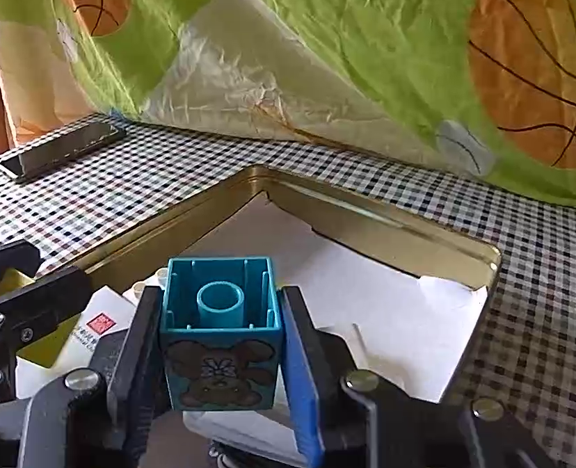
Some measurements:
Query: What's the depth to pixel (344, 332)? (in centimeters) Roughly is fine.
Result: I'd estimate 22 centimeters.
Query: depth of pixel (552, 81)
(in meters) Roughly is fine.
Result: It's 0.29 meters away.
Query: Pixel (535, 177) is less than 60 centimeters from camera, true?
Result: Yep.
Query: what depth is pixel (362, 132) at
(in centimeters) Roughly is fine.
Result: It's about 43 centimeters away.
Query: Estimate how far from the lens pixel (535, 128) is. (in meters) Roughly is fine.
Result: I'd say 0.32 meters.
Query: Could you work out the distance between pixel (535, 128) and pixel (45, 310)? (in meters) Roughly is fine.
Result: That's roughly 0.38 meters.
